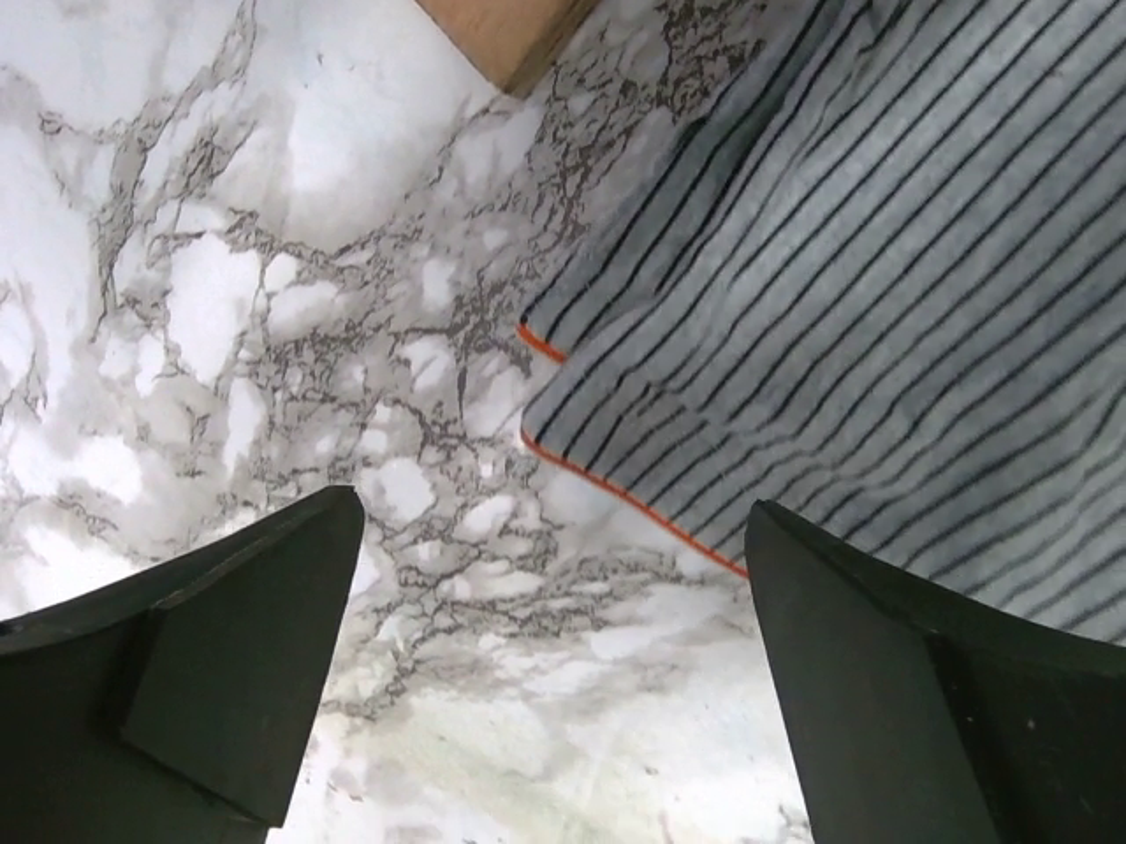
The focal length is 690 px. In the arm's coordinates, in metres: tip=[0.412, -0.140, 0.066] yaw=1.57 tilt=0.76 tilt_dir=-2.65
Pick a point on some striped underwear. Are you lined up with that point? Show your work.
Striped underwear: pixel (850, 312)
Going straight down, the gripper lands at: (610, 467)
Error right in the image ≈ 0.058 m
Error up in the image ≈ 0.043 m
Image right, in the arm's axes = (cos(yaw), sin(yaw)) = (cos(1.57), sin(1.57)) = (0.001, 1.000)
Image up, in the arm's axes = (-sin(yaw), cos(yaw)) = (-1.000, 0.001)
Move = error right × image right + error up × image up = 0.058 × (0.001, 1.000) + 0.043 × (-1.000, 0.001) = (-0.043, 0.058) m
New position = tip + move = (0.412, -0.140) + (-0.043, 0.058) = (0.369, -0.082) m
Length of the move = √((-0.043)² + 0.058²) = 0.072 m
Lined up (within 0.02 m)? 0.072 ≥ 0.02, so no
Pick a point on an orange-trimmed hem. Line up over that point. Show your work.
Orange-trimmed hem: pixel (611, 487)
Going straight down, the gripper lands at: (610, 467)
Error right in the image ≈ -0.001 m
Error up in the image ≈ -0.007 m
Image right, in the arm's axes = (cos(yaw), sin(yaw)) = (cos(1.57), sin(1.57)) = (0.001, 1.000)
Image up, in the arm's axes = (-sin(yaw), cos(yaw)) = (-1.000, 0.001)
Move = error right × image right + error up × image up = -0.001 × (0.001, 1.000) + (-0.007) × (-1.000, 0.001) = (0.007, -0.001) m
New position = tip + move = (0.412, -0.140) + (0.007, -0.001) = (0.419, -0.141) m
Length of the move = √(0.007² + (-0.001)²) = 0.007 m
Lined up already (within 0.02 m)? 0.007 < 0.02, so yes
